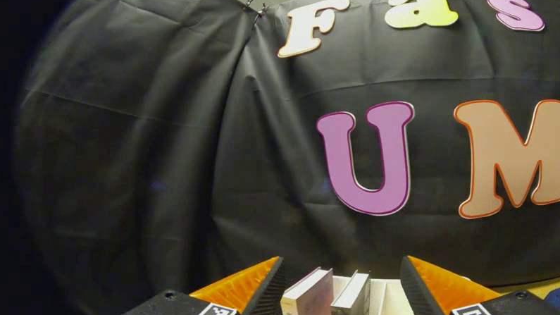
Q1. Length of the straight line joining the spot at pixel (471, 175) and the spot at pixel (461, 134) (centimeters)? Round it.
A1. 11 centimetres

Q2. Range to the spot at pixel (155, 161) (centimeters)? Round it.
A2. 61 centimetres

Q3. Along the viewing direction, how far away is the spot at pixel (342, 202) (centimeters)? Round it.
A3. 62 centimetres

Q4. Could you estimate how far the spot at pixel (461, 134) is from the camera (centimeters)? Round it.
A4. 37 centimetres

